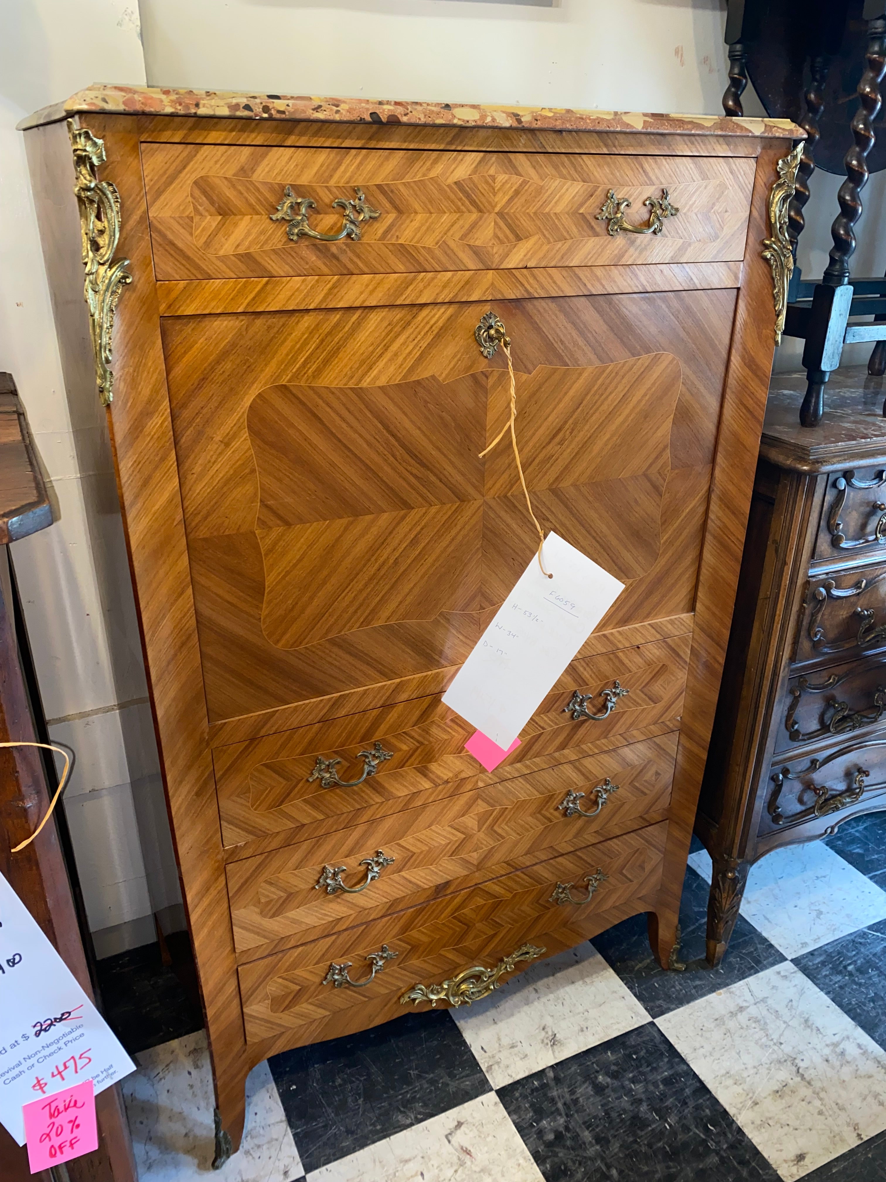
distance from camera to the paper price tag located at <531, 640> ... 1.49 m.
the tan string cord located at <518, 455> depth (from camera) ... 1.47 m.
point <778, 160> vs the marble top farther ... Point <778, 160>.
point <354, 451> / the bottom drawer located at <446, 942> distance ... 0.83 m.
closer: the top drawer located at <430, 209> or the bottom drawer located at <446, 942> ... The top drawer.
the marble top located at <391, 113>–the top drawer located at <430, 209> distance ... 0.12 m.
